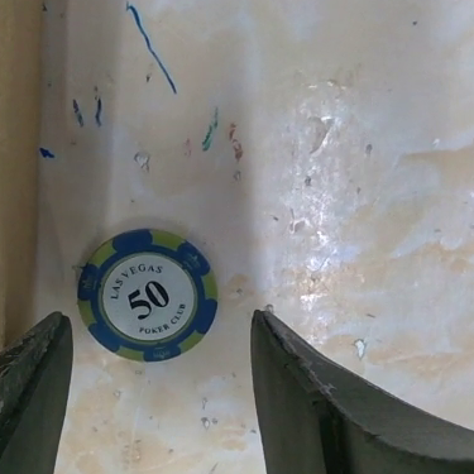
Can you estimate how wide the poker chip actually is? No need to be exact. Approximately 4 cm.
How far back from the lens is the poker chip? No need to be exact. Approximately 16 cm.
